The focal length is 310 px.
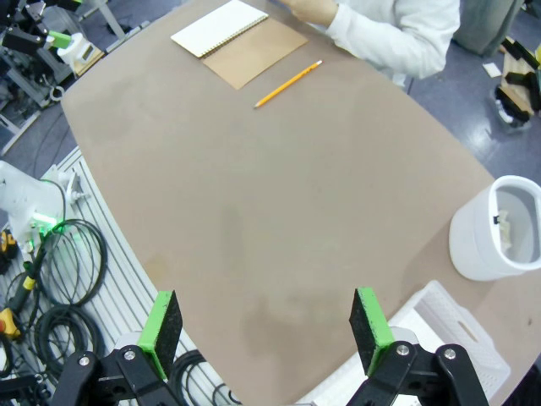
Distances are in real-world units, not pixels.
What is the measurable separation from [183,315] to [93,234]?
1.279 ft

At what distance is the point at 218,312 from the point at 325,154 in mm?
320

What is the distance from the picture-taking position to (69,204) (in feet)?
2.324

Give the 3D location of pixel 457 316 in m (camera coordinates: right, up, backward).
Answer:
(0.267, -0.152, -0.363)

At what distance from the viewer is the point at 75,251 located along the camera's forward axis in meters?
0.678

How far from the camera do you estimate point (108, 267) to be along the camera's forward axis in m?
0.660

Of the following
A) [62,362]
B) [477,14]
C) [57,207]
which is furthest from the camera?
[477,14]

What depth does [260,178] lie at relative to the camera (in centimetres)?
52.3

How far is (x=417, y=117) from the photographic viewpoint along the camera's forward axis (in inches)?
20.87

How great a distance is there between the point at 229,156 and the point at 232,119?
81 millimetres

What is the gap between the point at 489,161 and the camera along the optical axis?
4.623ft

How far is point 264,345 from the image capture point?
1.441 ft

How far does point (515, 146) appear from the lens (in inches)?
55.60

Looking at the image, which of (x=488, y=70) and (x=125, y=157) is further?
(x=488, y=70)

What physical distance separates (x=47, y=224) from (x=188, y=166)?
0.468 meters

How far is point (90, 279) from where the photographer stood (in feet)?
2.134

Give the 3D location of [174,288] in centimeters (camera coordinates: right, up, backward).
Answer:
(-15.9, -13.0, -48.1)

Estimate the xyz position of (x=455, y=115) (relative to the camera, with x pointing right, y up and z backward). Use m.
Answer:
(1.079, 0.552, -1.513)

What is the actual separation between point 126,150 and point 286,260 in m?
0.393

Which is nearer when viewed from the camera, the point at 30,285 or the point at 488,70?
the point at 30,285

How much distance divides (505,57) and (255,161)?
2.327 meters

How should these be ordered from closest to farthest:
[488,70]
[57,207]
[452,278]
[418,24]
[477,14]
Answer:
[452,278], [418,24], [57,207], [477,14], [488,70]

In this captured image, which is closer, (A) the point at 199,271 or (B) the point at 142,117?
(A) the point at 199,271
